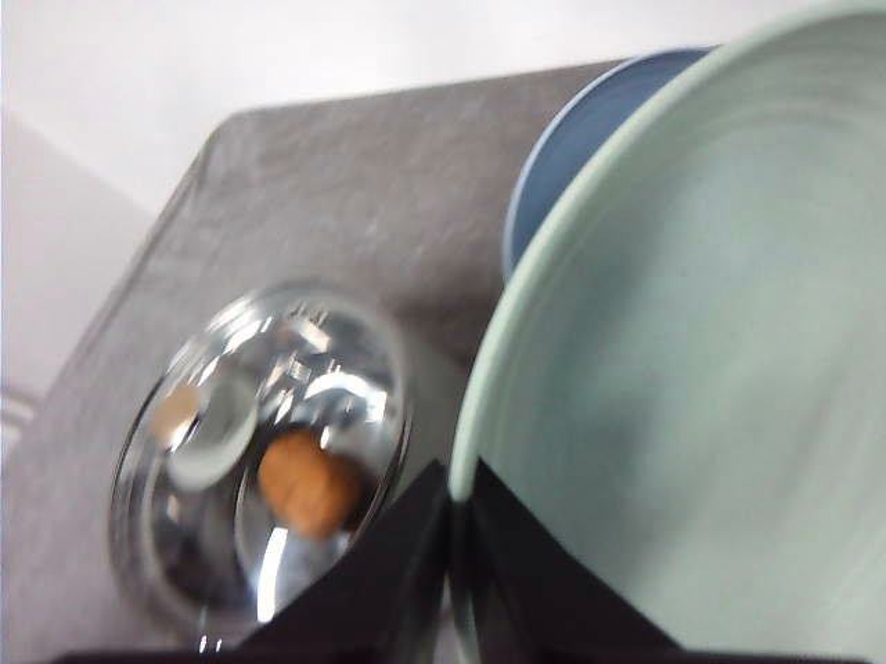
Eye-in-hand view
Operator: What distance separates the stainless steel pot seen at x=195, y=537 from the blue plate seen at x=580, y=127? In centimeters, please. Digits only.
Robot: 36.9
